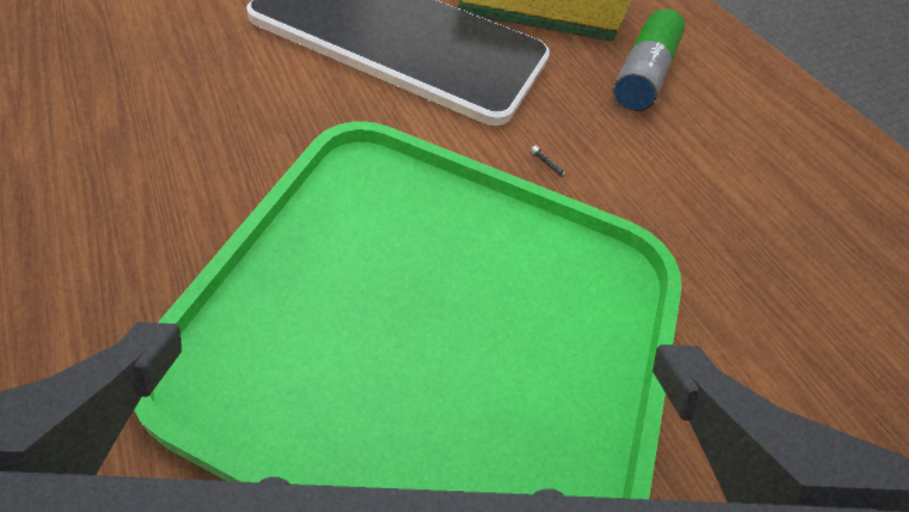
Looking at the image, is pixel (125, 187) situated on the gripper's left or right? Left, I think.
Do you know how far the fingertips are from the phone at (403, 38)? I estimate 200 millimeters.
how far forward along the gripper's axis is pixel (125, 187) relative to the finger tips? It's 102 millimeters.
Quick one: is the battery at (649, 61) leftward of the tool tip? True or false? false
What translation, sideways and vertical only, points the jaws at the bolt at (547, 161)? It needs 53 millimeters to the right and 5 millimeters up.
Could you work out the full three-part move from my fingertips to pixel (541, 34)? 63 millimeters to the right, 55 millimeters up and 227 millimeters forward in the hand's frame.
